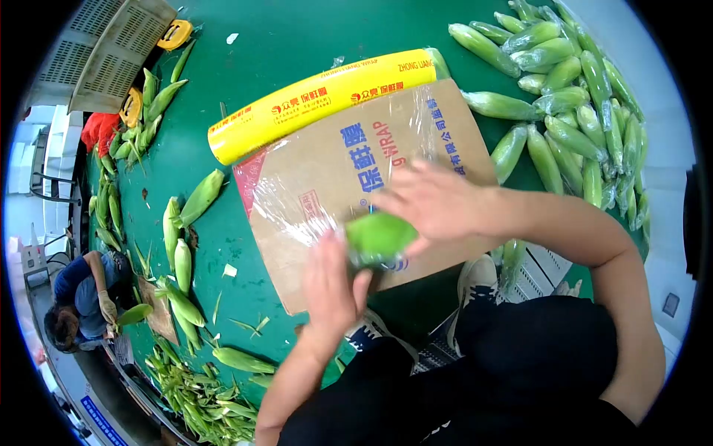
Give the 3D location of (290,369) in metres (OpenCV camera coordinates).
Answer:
(-0.096, 0.223, 0.286)

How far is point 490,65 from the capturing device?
1.502ft

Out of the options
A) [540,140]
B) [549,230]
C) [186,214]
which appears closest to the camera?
[549,230]

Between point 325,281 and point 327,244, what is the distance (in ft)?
0.16

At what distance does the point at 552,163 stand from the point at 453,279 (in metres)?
0.43

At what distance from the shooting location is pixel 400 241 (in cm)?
29.9

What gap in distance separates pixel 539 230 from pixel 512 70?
51.0cm

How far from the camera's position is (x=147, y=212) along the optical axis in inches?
25.56

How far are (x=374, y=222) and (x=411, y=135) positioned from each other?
0.501 ft

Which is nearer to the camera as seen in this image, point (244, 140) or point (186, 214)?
point (244, 140)

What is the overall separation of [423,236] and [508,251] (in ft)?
1.20

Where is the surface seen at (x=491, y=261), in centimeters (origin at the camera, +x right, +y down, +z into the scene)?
(34.5, 9.6, 49.3)

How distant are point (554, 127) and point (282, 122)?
0.63 metres

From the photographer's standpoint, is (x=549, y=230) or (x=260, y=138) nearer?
(x=549, y=230)

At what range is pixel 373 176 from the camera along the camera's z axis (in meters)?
0.35

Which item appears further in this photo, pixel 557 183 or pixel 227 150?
pixel 557 183

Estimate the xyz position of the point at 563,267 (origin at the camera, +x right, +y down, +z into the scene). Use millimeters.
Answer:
(654, 139, 476)

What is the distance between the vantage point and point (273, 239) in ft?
1.24

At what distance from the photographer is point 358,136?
341mm

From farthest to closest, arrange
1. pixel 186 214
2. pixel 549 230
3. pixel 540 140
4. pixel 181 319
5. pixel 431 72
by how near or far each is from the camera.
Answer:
pixel 181 319 > pixel 186 214 > pixel 540 140 > pixel 431 72 > pixel 549 230

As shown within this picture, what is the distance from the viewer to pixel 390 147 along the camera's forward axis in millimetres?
342

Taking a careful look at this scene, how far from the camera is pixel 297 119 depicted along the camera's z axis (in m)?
0.34

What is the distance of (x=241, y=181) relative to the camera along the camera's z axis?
1.226 ft
